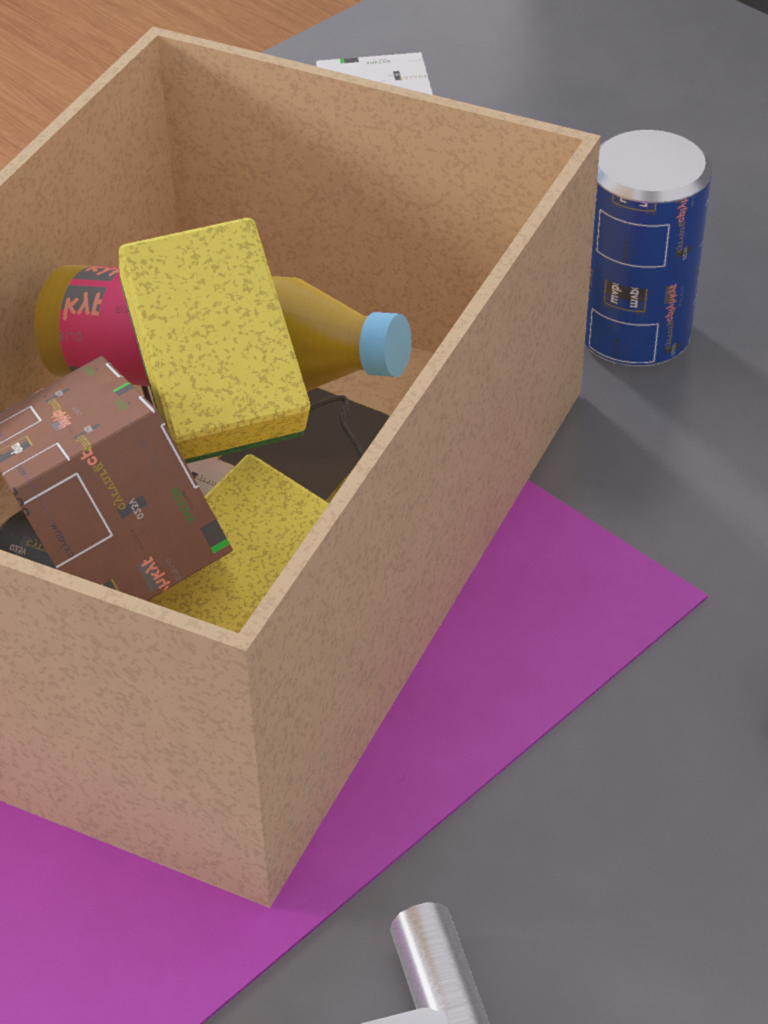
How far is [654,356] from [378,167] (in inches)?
7.64

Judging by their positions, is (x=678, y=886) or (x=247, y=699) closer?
(x=247, y=699)

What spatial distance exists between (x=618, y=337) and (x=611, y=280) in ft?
0.126

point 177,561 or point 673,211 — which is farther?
point 673,211

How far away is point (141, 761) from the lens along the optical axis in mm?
819

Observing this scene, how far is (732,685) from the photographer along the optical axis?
0.944 meters

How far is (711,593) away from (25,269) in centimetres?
38.8

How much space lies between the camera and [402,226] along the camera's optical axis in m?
1.065

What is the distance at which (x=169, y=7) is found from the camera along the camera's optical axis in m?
2.813

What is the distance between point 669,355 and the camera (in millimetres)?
1110

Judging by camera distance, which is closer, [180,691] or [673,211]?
[180,691]

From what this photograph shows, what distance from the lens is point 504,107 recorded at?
51.57 inches

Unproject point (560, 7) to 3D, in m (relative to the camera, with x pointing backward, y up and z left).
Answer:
(-1.403, 0.365, -0.128)

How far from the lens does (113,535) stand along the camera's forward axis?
0.813 metres

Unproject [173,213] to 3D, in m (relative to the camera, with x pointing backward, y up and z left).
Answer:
(-1.132, 0.174, 0.123)

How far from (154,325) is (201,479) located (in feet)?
0.373

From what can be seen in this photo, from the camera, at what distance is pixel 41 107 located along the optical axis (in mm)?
2628
